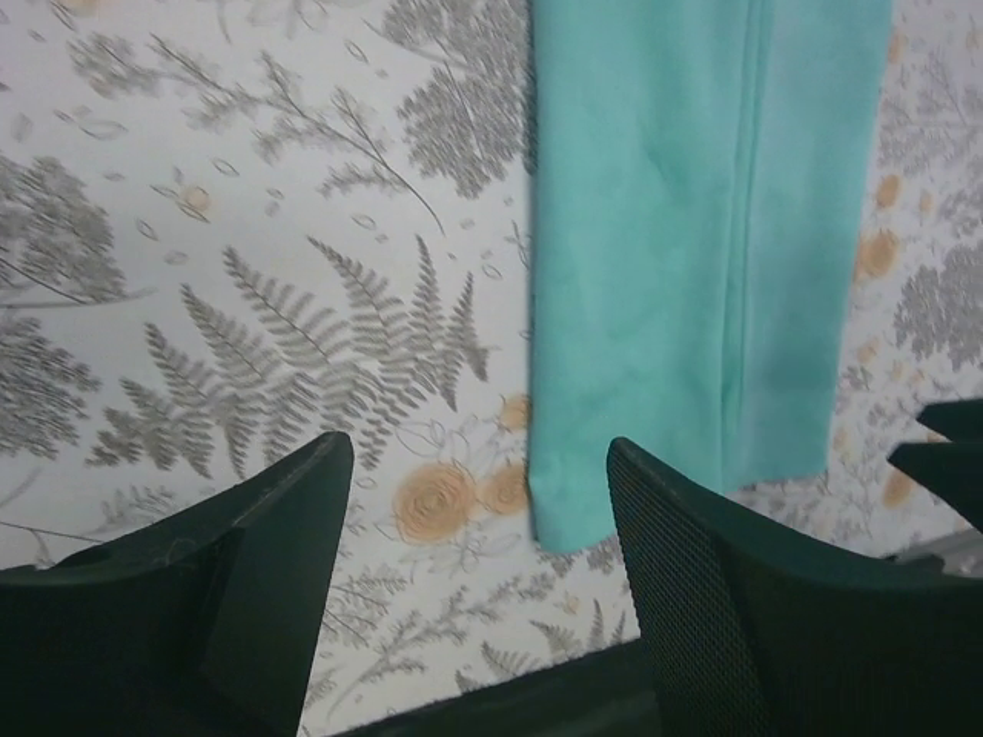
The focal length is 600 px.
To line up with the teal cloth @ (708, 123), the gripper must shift right.
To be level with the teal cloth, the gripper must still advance 7.2 inches.
